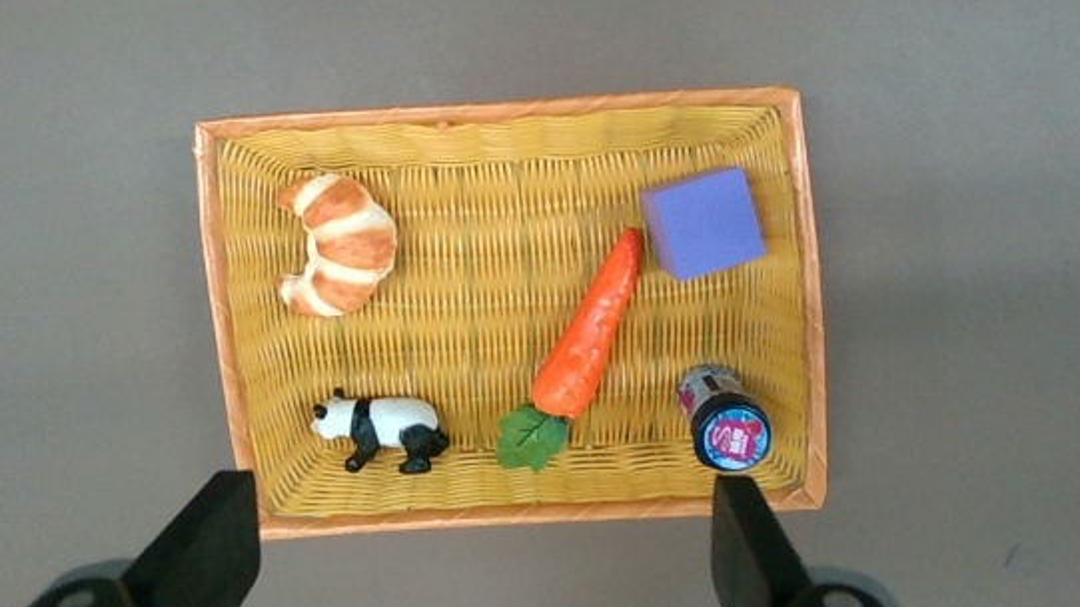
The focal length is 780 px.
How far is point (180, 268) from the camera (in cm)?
56.9
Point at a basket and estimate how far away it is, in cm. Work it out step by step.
Position in the image: (512, 198)
Edges: (216, 330), (818, 295)
Span in pixels = √((818 − 216)² + (330 − 295)²) = 603 px
Real span ≈ 39.6 cm
Depth = focal length × real span ÷ span in pixels = 780 × 39.6 ÷ 603 = 51.2 cm
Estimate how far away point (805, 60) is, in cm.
55.8
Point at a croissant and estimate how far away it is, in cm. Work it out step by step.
Position in the image: (352, 234)
Edges: (334, 174), (340, 313)
Span in pixels = √((340 − 334)² + (313 − 174)²) = 139 px
Real span ≈ 9.5 cm
Depth = focal length × real span ÷ span in pixels = 780 × 9.5 ÷ 139 = 53.3 cm
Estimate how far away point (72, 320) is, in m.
0.572
